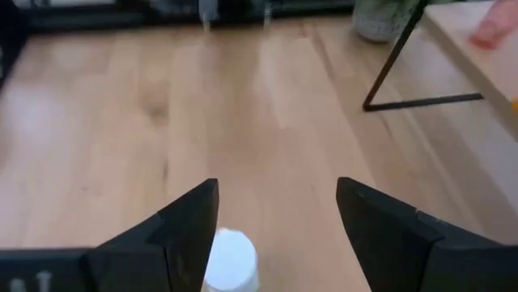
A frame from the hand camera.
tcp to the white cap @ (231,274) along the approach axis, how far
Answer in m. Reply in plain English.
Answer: The remaining forward travel before the fingers are even with the white cap @ (231,274) is 0.036 m.
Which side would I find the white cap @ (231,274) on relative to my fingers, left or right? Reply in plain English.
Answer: Aligning the TCP with the white cap @ (231,274) requires a shift to the left.
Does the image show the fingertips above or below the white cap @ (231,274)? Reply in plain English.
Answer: In the image, the fingertips are above the white cap @ (231,274).
